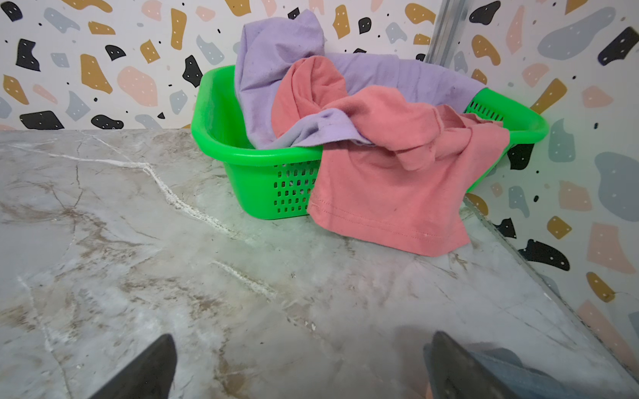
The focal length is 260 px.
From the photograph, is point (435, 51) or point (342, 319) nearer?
point (342, 319)

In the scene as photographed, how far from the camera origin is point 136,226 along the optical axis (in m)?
0.254

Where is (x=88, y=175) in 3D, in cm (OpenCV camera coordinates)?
(-29.2, -2.8, 30.8)

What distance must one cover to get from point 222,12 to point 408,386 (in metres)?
0.467

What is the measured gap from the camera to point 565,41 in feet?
0.943

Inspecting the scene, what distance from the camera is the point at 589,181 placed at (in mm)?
273

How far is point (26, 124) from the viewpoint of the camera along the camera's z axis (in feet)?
1.305

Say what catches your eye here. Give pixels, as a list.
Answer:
- green basket [220, 131]

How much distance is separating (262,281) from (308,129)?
12.6 centimetres

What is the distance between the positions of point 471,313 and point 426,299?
0.115 feet

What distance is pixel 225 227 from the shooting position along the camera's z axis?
26.4cm

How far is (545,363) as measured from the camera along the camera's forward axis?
0.194 metres

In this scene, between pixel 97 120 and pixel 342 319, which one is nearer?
pixel 342 319

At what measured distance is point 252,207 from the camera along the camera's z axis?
256 millimetres

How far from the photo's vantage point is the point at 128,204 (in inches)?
10.90

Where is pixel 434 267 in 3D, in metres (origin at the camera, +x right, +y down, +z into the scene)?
(0.107, 0.060, 0.249)

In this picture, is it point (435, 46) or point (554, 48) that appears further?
point (435, 46)

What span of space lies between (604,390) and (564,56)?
29.0 centimetres
